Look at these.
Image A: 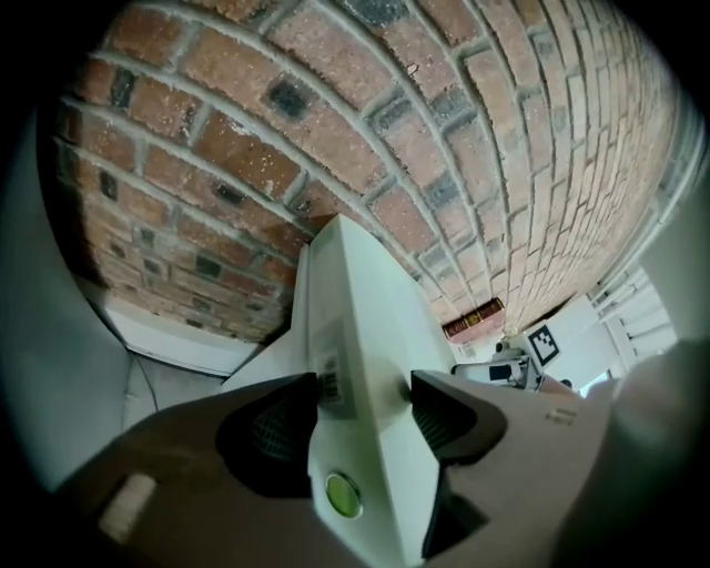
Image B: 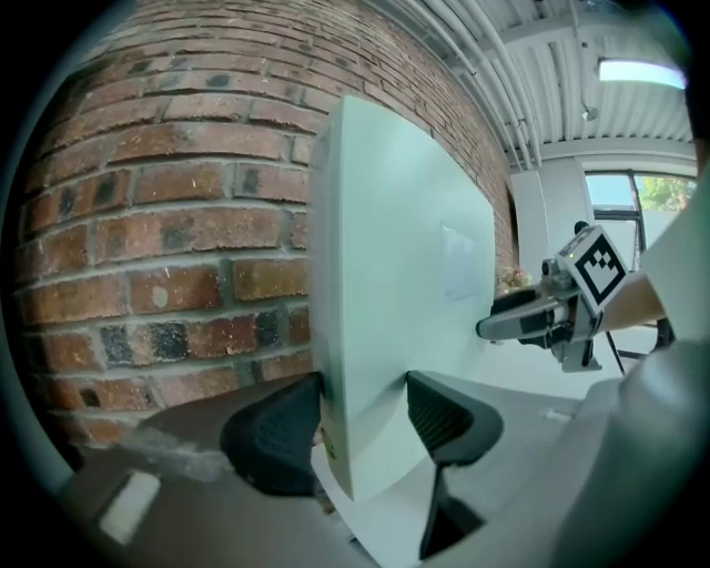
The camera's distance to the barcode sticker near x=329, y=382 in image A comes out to 9 cm.
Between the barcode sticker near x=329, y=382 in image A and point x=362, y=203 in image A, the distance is 18 cm.
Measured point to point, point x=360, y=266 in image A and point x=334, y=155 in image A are 11 cm apart.
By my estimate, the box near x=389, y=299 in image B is 8 cm from the camera.
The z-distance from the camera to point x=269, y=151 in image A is 12 cm.
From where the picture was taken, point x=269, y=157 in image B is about 16 cm away.
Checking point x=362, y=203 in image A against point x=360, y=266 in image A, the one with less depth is point x=360, y=266 in image A.
